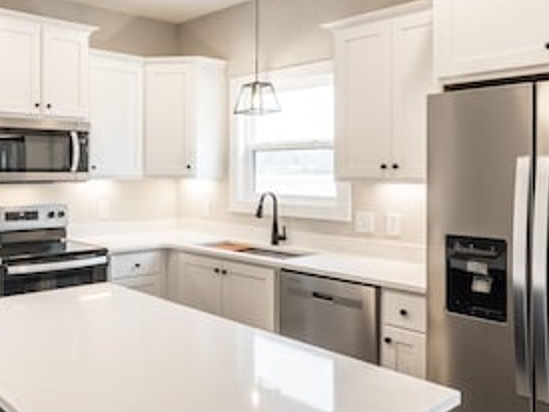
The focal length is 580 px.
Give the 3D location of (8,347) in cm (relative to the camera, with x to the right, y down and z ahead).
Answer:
(-80, 43, 165)

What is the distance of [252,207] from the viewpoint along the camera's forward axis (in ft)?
14.7

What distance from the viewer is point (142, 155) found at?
4.37 meters

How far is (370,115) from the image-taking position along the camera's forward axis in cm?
340

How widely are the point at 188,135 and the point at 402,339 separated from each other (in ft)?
7.41

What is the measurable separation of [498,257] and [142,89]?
287 cm

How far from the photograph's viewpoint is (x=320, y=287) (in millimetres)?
3260

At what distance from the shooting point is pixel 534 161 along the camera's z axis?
235cm

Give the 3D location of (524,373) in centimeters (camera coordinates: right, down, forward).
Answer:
(88, 60, 240)

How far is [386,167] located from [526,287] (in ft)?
3.84

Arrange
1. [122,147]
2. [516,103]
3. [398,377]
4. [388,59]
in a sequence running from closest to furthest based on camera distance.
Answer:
1. [398,377]
2. [516,103]
3. [388,59]
4. [122,147]

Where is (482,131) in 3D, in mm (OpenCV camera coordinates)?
(775, -297, 2476)

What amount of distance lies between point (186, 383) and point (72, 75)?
2.88 metres

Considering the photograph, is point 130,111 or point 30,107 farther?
point 130,111

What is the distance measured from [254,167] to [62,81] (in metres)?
1.60

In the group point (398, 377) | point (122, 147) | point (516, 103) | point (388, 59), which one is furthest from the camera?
point (122, 147)

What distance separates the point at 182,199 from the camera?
4.99m

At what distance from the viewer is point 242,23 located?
4.51m

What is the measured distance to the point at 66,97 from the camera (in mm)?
3746

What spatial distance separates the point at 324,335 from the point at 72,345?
177 cm

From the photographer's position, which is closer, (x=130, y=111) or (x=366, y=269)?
(x=366, y=269)

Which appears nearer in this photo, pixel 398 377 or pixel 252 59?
pixel 398 377

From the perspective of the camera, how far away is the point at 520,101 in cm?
239
